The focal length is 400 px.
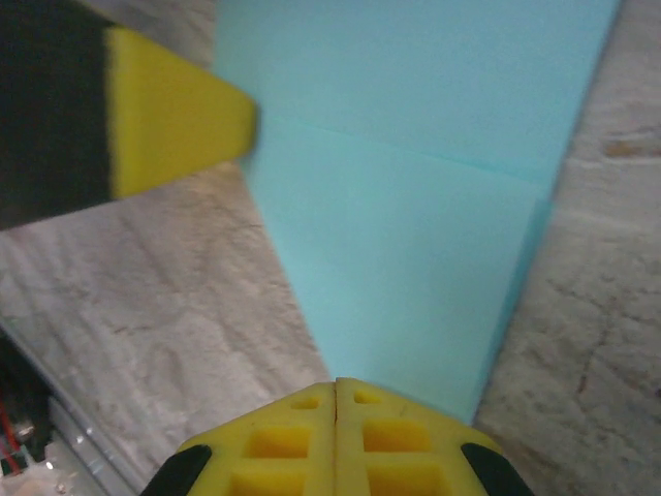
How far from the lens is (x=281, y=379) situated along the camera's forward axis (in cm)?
12.7

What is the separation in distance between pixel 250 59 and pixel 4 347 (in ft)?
1.078

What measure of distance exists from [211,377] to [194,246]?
0.165ft

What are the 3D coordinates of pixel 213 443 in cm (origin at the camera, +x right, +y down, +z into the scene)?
(-1.9, 3.2, 6.5)

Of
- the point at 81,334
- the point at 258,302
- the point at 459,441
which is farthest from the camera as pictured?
the point at 81,334

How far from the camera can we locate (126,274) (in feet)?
0.576

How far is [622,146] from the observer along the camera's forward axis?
2.57 inches

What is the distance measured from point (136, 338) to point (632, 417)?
0.180 meters

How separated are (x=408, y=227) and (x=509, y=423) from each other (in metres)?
0.047

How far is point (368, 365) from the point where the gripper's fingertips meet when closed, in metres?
0.016

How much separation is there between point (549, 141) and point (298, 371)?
90 mm

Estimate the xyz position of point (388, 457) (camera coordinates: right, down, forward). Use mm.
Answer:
(9, 31, 60)

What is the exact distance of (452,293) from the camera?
88 mm

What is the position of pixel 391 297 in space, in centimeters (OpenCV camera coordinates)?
(1.4, 1.2, 9.7)

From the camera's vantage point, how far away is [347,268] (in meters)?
0.104

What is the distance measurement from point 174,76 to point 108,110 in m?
0.016

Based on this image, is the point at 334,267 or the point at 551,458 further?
the point at 334,267

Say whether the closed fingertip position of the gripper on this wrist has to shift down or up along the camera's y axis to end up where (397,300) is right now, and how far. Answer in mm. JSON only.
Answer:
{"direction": "up", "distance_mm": 23}

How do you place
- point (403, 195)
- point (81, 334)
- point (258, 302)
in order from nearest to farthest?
point (403, 195)
point (258, 302)
point (81, 334)

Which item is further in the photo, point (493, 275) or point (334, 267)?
point (334, 267)

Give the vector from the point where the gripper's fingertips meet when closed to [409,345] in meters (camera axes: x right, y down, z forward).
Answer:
(0.018, -0.012, 0.004)

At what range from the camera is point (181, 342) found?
0.159 metres

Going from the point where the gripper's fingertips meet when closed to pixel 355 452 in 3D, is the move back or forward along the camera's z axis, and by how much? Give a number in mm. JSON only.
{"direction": "back", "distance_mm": 32}

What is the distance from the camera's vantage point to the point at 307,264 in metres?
0.111

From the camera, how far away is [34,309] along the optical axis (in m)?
0.262

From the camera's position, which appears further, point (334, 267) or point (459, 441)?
point (334, 267)

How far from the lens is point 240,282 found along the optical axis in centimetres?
13.0
